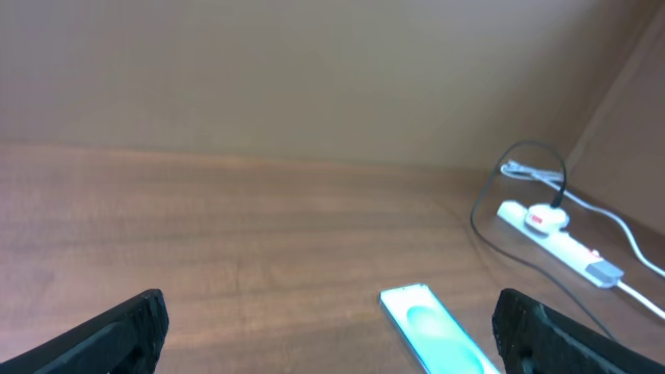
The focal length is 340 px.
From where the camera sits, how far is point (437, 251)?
488mm

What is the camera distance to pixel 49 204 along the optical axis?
390mm

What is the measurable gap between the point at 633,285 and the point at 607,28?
595 mm

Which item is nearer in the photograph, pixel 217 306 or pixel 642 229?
pixel 217 306

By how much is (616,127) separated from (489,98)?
37.7 cm

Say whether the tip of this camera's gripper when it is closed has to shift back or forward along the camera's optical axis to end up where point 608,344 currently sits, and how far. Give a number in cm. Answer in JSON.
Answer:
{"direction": "back", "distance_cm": 3.2}

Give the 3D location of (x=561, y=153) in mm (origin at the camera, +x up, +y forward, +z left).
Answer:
(97, 933, -639)

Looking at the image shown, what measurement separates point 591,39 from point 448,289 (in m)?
0.744

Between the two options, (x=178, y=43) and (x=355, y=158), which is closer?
(x=178, y=43)

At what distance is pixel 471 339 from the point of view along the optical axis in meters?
0.344

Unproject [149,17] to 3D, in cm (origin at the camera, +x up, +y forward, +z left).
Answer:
(24.0, 46.9, 25.9)

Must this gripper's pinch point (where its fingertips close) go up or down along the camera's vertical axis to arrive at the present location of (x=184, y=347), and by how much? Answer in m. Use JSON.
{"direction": "down", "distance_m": 0.098}

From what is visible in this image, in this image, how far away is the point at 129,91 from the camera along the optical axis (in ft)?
1.663

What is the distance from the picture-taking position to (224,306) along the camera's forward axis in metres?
0.320

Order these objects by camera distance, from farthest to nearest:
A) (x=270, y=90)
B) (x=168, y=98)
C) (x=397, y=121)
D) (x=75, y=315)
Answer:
(x=397, y=121) > (x=270, y=90) > (x=168, y=98) > (x=75, y=315)

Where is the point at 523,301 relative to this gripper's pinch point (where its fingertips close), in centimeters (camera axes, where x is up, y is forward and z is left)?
(0.5, -1.1, -4.9)

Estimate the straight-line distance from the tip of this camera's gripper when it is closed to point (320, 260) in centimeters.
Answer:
32.2

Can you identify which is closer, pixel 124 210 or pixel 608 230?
pixel 124 210

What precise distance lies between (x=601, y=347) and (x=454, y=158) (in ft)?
2.622

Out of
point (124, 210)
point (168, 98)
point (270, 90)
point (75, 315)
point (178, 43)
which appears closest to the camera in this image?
point (75, 315)

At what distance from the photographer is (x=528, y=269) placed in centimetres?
50.2

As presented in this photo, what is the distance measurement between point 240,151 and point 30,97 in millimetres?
302

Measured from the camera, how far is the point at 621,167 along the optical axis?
83.5 cm

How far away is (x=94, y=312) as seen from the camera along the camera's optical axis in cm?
28.4

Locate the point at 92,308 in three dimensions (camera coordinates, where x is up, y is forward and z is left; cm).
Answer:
(-10.4, 28.7, 20.7)

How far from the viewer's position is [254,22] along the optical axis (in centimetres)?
51.7

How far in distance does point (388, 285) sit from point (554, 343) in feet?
1.110
